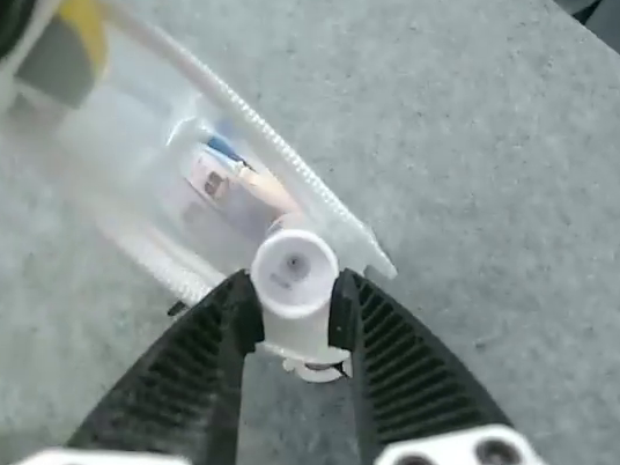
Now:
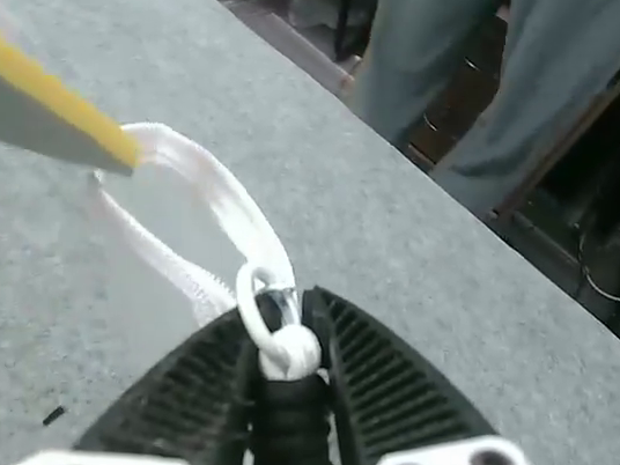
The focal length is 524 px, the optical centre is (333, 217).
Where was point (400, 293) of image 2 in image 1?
[558, 176]
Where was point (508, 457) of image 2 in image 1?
on the gripper
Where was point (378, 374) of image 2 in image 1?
on the gripper
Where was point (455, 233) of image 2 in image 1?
out of view
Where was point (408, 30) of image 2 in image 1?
out of view
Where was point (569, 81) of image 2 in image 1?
out of view
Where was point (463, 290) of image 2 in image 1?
out of view
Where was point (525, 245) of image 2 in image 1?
out of view
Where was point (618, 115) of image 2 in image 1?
out of view
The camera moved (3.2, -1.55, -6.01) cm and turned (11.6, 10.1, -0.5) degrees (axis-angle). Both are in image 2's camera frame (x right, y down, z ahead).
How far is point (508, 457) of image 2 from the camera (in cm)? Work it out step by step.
Match in image 1: it moves with the camera, so can't triangulate
Estimated depth ≈ 7.7 cm
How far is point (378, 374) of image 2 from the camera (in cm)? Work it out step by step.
Match in image 1: it moves with the camera, so can't triangulate
Estimated depth ≈ 9.9 cm
